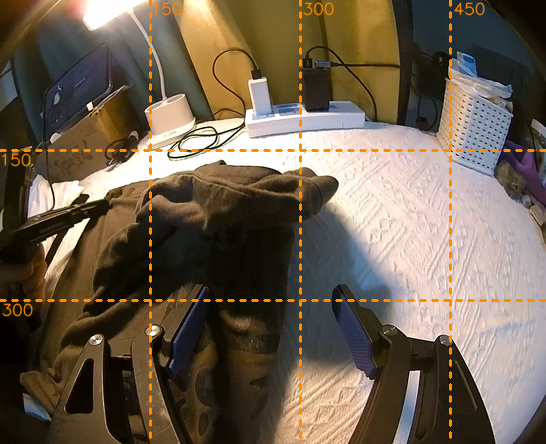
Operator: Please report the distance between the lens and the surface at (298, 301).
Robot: 139 millimeters
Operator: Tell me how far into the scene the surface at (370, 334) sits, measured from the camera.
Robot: 70 millimeters
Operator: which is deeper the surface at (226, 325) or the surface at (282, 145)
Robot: the surface at (282, 145)
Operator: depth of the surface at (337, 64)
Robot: 222 millimeters
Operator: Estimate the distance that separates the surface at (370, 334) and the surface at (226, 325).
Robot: 77 millimeters
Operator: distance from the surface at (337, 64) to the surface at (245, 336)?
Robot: 341 millimeters
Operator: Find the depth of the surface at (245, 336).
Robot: 106 millimeters
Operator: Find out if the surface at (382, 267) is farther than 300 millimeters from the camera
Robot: nope
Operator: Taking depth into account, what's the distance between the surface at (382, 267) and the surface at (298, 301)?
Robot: 69 millimeters
